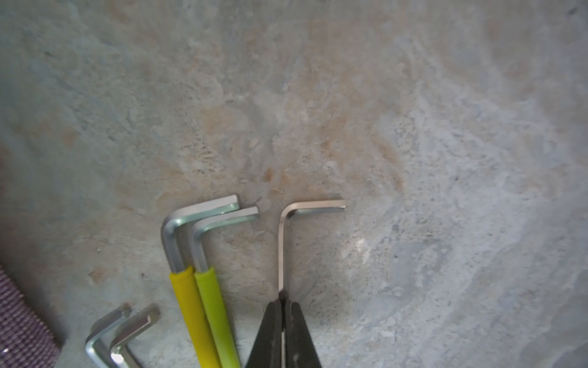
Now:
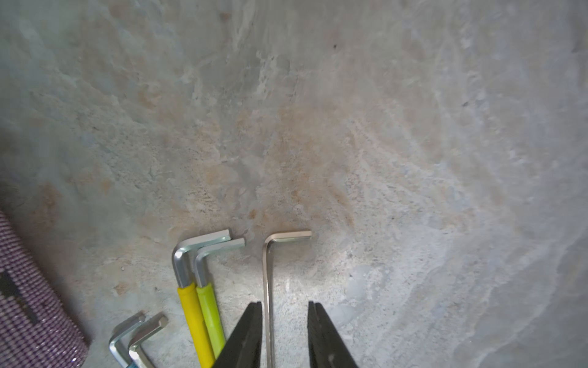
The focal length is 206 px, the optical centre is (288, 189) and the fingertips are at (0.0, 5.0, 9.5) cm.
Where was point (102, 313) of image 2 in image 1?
[75, 307]
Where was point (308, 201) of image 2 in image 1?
[343, 156]
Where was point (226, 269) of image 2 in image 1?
[233, 248]
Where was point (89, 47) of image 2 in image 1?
out of view
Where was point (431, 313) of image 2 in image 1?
[497, 304]
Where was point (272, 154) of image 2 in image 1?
[295, 89]
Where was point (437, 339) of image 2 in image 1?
[501, 336]
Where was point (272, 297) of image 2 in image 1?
[292, 285]
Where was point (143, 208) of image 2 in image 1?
[121, 169]
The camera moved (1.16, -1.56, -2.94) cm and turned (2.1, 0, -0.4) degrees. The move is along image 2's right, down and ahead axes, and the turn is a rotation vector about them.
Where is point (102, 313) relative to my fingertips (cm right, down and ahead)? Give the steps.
Match in image 1: (75, 307)
Lens distortion: small
With the camera's turn undone = (75, 307) rotated by (-2.1, 0, 0.4) degrees = (69, 316)
Disparity in x = 69 - 102 = -33 px
Pixels from centre = 69 - 288 = -219 px
Depth = (focal length * move right - pixels from centre * move ahead) / disparity = (206 * 1.16 - (-219) * (-2.94)) / (-33) = (238.96 - 643.86) / (-33) = -404.9 / (-33) = 12.3 cm
Right of the camera: about -11.2 cm
Down from the camera: about 7.0 cm
From the fingertips = (right, down, depth) - fingertips = (-11.2, 7.0, 12.3) - (0.0, 5.0, 9.5) = (-11.2, 2.0, 2.8) cm
If I closed now, would that point be between the fingertips? no
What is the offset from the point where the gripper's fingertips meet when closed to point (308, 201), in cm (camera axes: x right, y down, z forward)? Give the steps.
Match in image 1: (343, 156)
Lens distortion: small
With the camera's turn undone = (343, 156) rotated by (-2.1, 0, 0.4) degrees = (343, 164)
Disparity in y = 164 - 201 = -37 px
Pixels from centre = 164 - 189 = -25 px
Depth = (focal length * move down - pixels from centre * move ahead) / disparity = (206 * (-1.56) - (-25) * (-2.94)) / (-37) = (-321.36 - 73.5) / (-37) = -394.86 / (-37) = 10.7 cm
Right of the camera = (x - centre x) * depth / focal length = (308 - 288) * 10.7 / 206 = 1.0 cm
Down from the camera = (y - centre y) * depth / focal length = (201 - 189) * 10.7 / 206 = 0.6 cm
From the fingertips = (right, down, depth) - fingertips = (1.0, 0.6, 10.7) - (0.0, 5.0, 9.5) = (1.0, -4.4, 1.2) cm
If I closed now, would that point be between the fingertips? no
